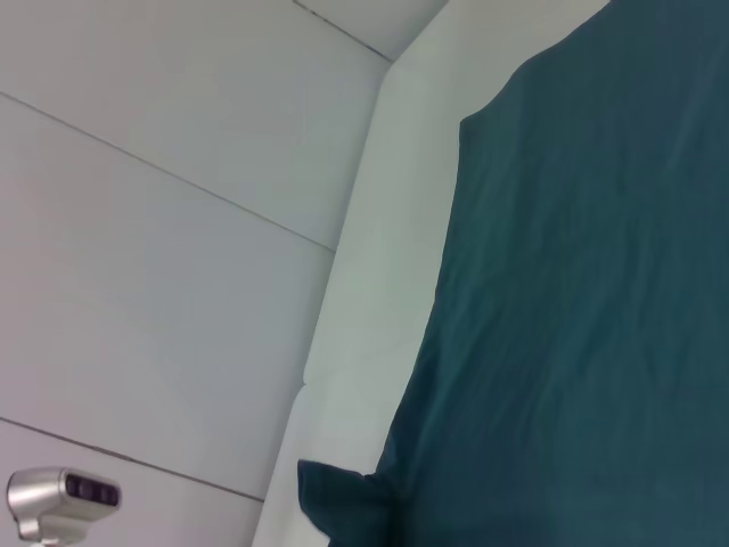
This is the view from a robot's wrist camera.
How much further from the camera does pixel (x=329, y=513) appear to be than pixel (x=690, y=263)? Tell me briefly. Along the optical axis, pixel (x=329, y=513) is offset behind pixel (x=690, y=263) by 15.6 centimeters.
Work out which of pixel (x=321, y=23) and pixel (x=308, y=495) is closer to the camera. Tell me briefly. Between pixel (x=321, y=23) and pixel (x=308, y=495), the lens is nearest to pixel (x=308, y=495).
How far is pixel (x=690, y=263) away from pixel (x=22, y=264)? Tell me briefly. The real-world distance between pixel (x=690, y=263) and pixel (x=22, y=264) is approximately 75.7 centimeters.
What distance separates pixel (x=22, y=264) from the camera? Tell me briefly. The distance between the lens and pixel (x=22, y=264) is 85.4 centimeters.
